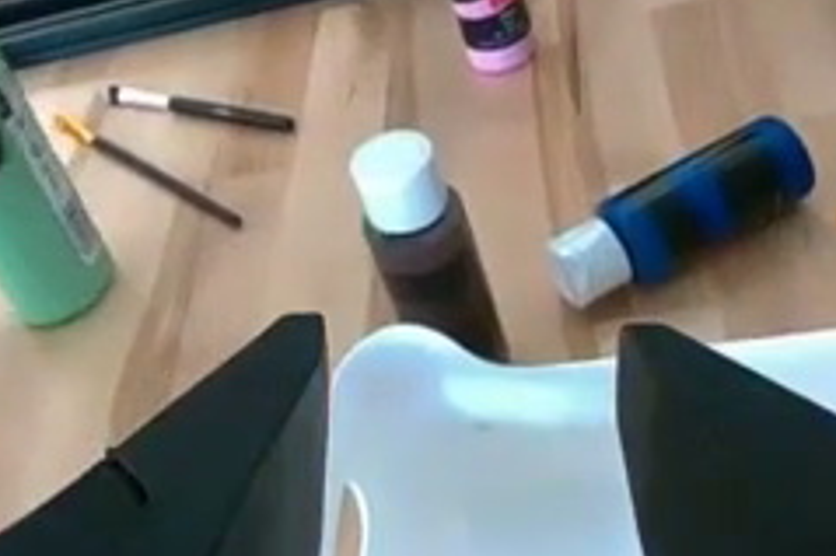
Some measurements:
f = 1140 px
1. Suppose the green bottle seen at (22, 215) and the blue bottle seen at (746, 176) swapped spots. In the image, which side of the blue bottle seen at (746, 176) would the green bottle seen at (22, 215) then be on: right or left?
right
2. Is the green bottle seen at (22, 215) lost if only the left half of the frame is kept?
no
3. If I push the blue bottle seen at (746, 176) from its right side, will it move toward the centre or away from the centre of the photo?
toward the centre
